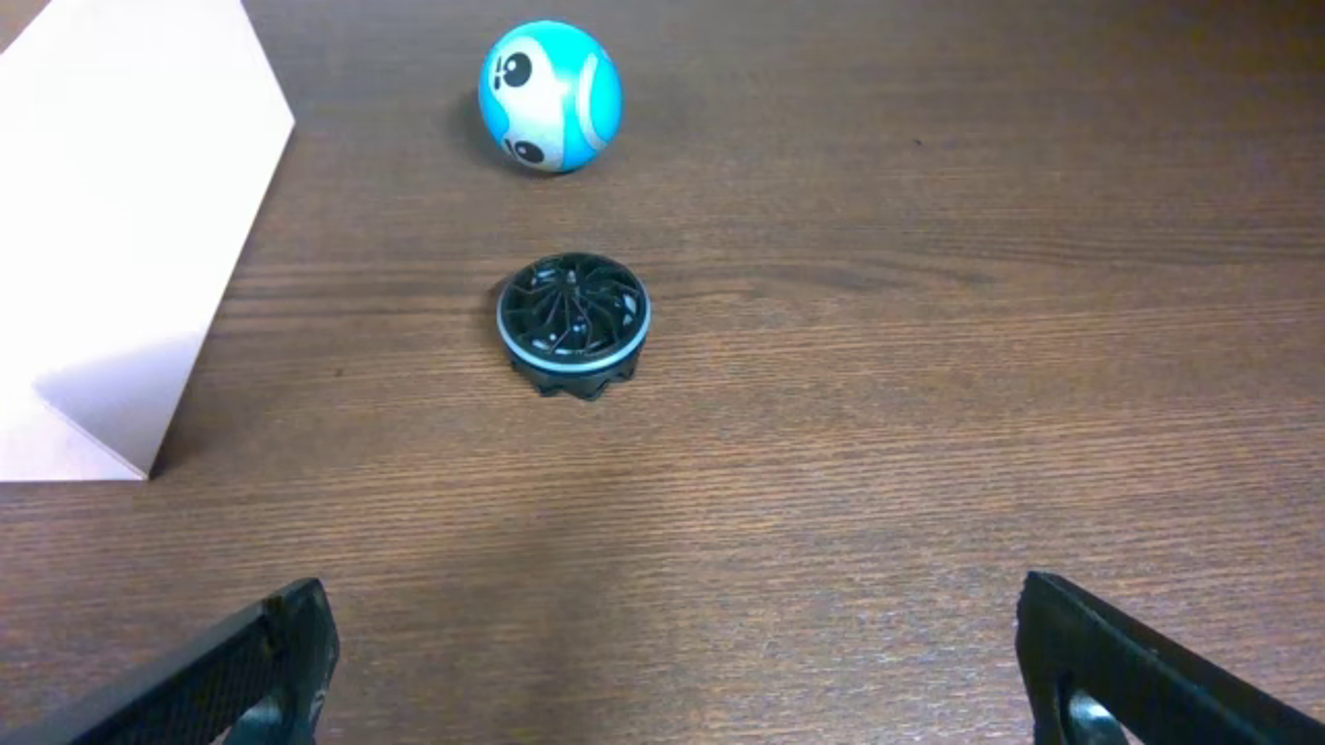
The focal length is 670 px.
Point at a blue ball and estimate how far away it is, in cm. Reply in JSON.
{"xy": [549, 81], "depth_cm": 26.3}
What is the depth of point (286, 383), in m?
0.240
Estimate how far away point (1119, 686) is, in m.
0.067
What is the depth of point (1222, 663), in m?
0.198
